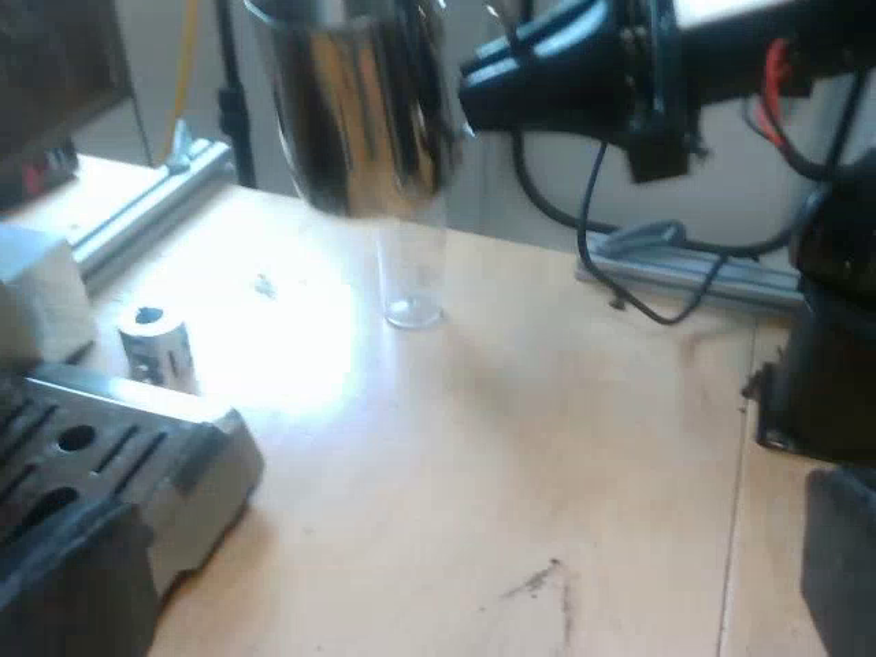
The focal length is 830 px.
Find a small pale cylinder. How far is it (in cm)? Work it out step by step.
Pixel: (159, 341)
Opposite edges: (126, 358), (189, 346)
Apparent size = √((189 - 126)² + (358 - 346)²) = 64 px
True size ≈ 3.8 cm
Distance = focal length × true size / apparent size = 830 × 3.8 / 64 = 49.3 cm
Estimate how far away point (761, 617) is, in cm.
40.9
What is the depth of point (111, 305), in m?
0.598
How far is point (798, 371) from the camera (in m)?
0.472
